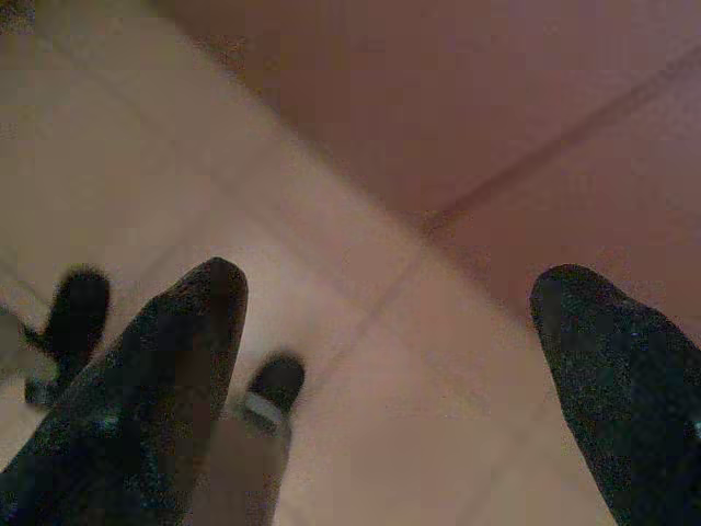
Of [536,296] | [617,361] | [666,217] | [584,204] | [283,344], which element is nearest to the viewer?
[617,361]

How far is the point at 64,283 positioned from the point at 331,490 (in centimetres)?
47.0

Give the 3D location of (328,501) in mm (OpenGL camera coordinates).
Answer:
(-30, -340, -611)

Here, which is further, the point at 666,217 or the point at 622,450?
the point at 666,217

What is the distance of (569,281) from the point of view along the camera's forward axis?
0.090m

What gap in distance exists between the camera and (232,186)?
64.7cm

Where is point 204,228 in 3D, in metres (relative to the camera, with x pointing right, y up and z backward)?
(-0.210, 0.041, -0.637)

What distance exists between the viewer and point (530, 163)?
34.6 centimetres

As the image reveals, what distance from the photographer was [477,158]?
0.386 m

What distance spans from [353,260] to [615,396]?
586 mm

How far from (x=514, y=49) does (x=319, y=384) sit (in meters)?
0.496

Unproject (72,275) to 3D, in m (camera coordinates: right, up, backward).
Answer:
(-0.385, -0.026, -0.611)

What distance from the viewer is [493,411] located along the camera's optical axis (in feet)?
2.141

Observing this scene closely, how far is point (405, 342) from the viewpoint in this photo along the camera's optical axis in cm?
65.1

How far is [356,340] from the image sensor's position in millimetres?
644

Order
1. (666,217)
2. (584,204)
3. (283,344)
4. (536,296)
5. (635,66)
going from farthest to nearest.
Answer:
(283,344), (584,204), (666,217), (635,66), (536,296)

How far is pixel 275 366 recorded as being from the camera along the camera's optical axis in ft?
2.036

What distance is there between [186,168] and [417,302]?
39.5 cm

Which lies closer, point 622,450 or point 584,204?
point 622,450

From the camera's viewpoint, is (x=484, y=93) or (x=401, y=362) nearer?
(x=484, y=93)

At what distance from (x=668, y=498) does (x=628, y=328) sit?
0.94 inches

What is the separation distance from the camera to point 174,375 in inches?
2.53
